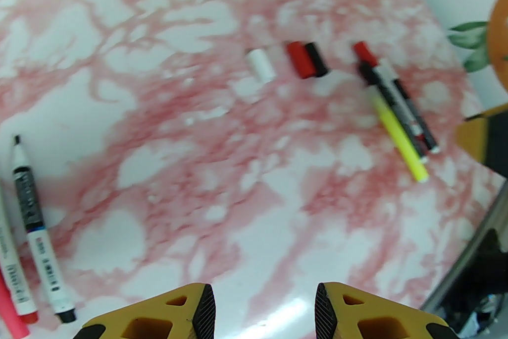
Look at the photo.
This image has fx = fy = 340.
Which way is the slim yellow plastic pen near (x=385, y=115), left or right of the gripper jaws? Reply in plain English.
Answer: Going by the photo, right.
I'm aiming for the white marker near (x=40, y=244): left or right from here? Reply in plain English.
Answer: Left, I think.
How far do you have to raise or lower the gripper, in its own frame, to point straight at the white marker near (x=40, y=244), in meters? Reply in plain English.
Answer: Go 0.058 m down.
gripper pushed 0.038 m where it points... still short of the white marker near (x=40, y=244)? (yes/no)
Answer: yes
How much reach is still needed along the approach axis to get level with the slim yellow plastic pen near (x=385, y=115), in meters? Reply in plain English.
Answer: 0.271 m.
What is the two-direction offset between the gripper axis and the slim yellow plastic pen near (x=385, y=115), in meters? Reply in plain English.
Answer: Go 0.159 m right and 0.069 m down.
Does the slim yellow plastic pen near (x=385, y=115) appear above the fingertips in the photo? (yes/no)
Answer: Yes.
